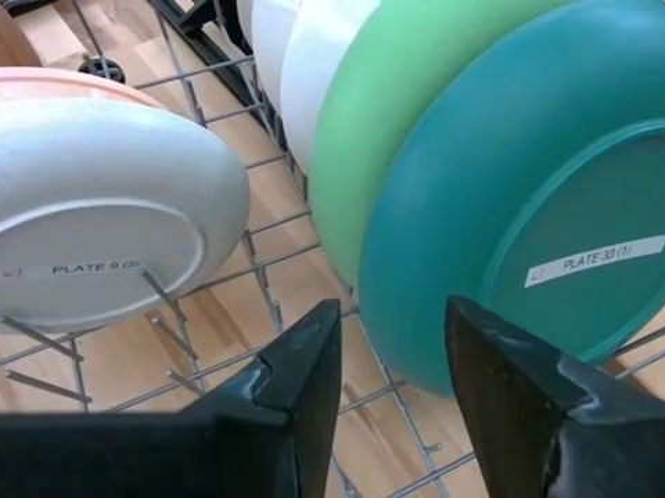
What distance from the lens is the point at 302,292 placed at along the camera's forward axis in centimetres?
39.6

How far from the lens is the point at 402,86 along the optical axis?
16.9 cm

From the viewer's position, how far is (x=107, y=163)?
20.8 centimetres

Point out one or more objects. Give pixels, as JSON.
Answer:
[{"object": "teal plate", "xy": [557, 194]}]

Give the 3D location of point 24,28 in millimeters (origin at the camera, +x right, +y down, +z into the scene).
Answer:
(-366, -263, 539)

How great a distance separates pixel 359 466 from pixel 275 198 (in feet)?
0.814

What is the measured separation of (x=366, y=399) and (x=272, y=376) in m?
0.305

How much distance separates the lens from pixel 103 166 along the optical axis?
0.682 ft

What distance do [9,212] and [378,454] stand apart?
283mm

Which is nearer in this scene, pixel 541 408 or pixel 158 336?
pixel 541 408

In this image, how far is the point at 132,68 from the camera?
51.1cm

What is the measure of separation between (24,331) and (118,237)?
0.295ft

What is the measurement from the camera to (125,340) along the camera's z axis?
1.238 ft

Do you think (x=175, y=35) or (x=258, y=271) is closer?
(x=258, y=271)

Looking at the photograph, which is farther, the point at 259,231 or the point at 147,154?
the point at 259,231

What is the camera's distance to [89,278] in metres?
0.266

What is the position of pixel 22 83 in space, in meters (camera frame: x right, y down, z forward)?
(-0.141, -0.076, 0.207)

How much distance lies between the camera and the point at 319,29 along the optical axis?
213 mm
